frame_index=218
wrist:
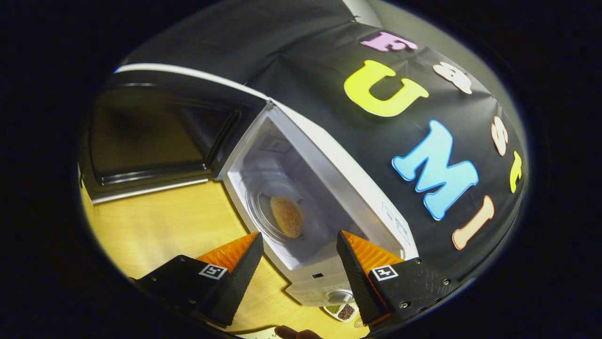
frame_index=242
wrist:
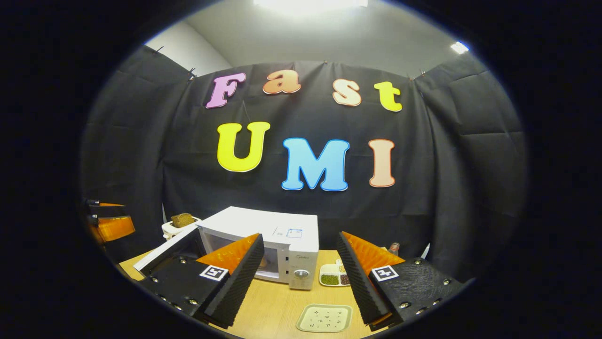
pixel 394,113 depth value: 71.5 cm.
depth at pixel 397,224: 70.5 cm.
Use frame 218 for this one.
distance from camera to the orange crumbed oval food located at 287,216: 32.1 cm.
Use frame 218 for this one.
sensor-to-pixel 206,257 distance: 7.8 cm.
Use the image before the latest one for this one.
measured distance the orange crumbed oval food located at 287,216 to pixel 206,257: 24.8 cm.
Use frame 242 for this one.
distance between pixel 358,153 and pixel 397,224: 53.4 cm.
